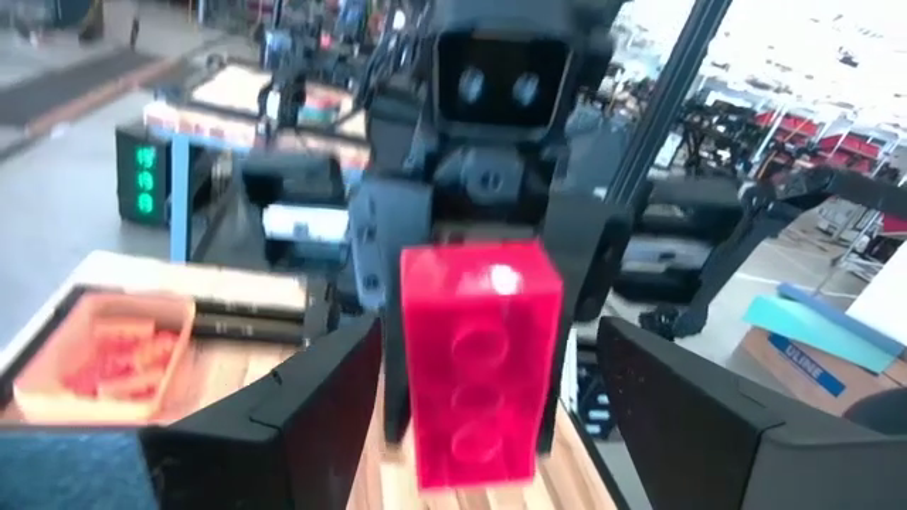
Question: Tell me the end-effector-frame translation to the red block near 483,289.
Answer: Left: 0.5 cm, then up: 1.8 cm, then back: 1.1 cm

